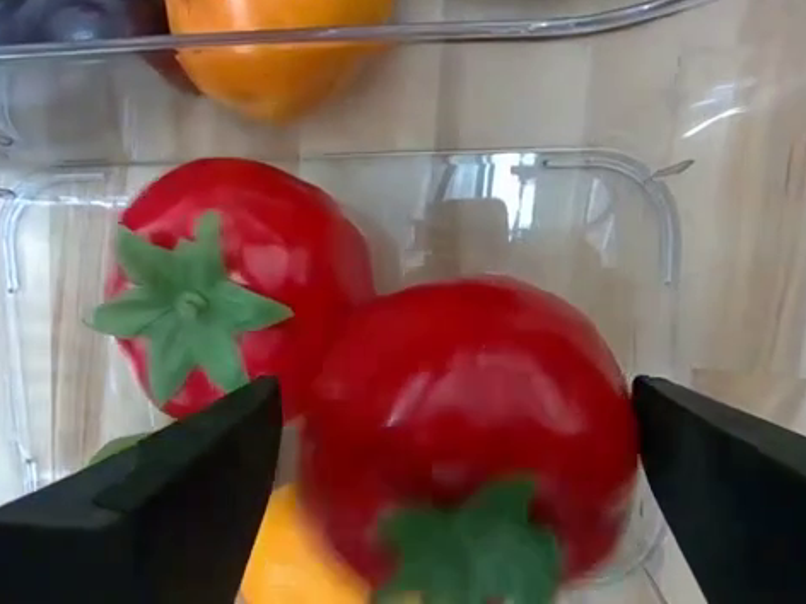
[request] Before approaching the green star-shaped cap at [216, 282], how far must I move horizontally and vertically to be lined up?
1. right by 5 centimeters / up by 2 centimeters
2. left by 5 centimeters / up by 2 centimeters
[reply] 2. left by 5 centimeters / up by 2 centimeters
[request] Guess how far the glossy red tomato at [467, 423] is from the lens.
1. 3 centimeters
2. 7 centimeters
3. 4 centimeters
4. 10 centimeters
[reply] 4. 10 centimeters
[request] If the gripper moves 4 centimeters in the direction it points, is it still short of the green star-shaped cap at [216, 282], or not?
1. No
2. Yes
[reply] 1. No
